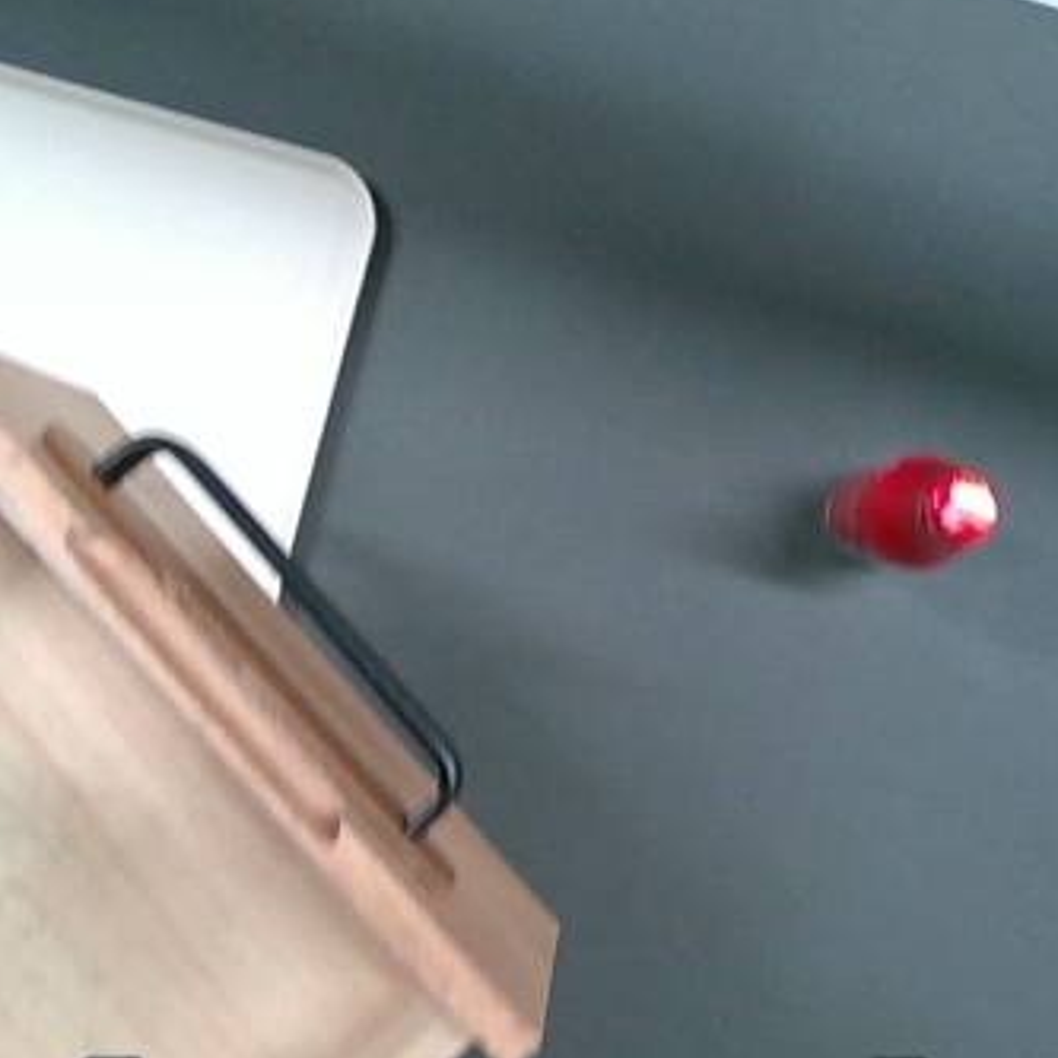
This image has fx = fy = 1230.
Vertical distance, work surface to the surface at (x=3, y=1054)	21.5 centimetres
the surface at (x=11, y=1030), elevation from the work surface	21.5 centimetres
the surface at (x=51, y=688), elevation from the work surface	21.0 centimetres
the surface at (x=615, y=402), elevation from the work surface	0.0 centimetres
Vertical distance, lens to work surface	68.1 centimetres
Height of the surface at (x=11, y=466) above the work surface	30.6 centimetres
